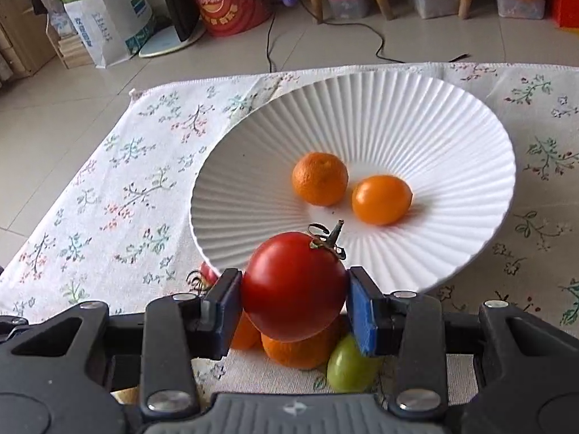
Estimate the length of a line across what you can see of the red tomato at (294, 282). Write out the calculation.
True size ≈ 3.5 cm
Edge pixels: (289, 231), (300, 341)
Size in pixels = √((300 - 289)² + (341 - 231)²) = 111 px
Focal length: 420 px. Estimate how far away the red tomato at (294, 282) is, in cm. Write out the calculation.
Distance from the camera = focal length · true size / size in pixels = 420 · 3.5 / 111 = 13.2 cm
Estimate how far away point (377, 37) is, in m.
1.104
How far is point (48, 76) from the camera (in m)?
1.743
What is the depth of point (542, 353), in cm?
6.9
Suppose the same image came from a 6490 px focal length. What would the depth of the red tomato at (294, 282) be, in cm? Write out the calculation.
Distance from the camera = focal length · true size / size in pixels = 6490 · 3.5 / 111 = 204.6 cm
